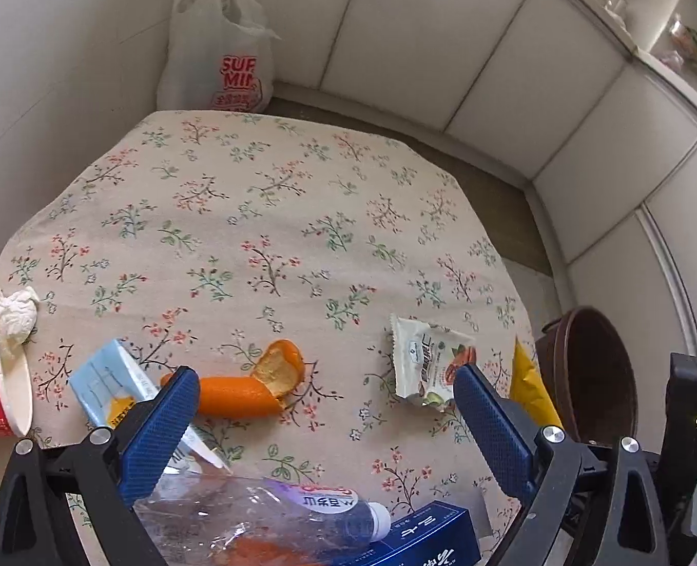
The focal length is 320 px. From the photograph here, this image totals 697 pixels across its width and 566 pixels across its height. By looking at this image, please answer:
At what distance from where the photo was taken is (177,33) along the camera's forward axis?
1.478ft

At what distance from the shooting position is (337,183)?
0.349 m

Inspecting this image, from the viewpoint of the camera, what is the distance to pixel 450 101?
2.580 ft

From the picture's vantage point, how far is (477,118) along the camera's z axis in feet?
2.699

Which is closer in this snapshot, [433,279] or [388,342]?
[388,342]

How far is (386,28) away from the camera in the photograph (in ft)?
2.017

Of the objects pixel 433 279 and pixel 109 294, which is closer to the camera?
pixel 109 294

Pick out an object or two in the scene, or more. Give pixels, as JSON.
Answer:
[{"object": "clear plastic bottle", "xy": [260, 522]}]

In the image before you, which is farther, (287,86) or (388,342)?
(287,86)

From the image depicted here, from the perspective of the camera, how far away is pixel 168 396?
8.1 cm

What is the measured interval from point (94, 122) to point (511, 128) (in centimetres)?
110.0

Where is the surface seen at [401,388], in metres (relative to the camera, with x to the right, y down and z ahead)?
(0.040, 0.078, 0.224)

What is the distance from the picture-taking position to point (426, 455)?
22.9 centimetres

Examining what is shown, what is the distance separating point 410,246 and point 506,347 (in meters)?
0.156

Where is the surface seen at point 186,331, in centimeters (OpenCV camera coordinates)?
(-12.3, 3.7, 21.6)

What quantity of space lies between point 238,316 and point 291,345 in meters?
0.052

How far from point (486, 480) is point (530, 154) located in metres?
1.033

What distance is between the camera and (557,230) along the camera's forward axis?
0.841 metres
